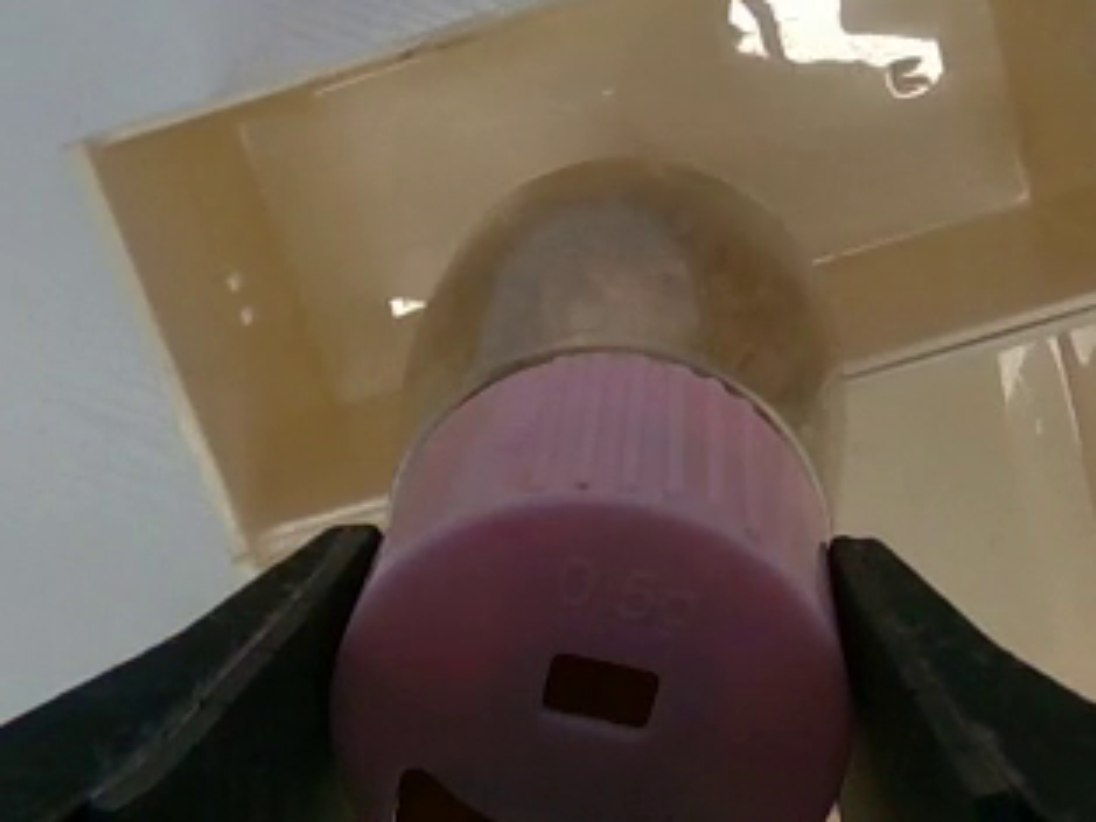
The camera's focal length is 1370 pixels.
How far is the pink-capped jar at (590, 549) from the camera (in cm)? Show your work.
Actual span ≈ 3.9 cm
Endpoints: (383, 549), (824, 549)
Span in the image = 824 - 383 = 441 px
Depth = focal length · actual span / span in the image = 1370 · 3.9 / 441 = 12.1 cm
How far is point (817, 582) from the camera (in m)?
0.122
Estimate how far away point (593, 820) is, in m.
0.123
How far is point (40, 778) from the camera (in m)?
0.081
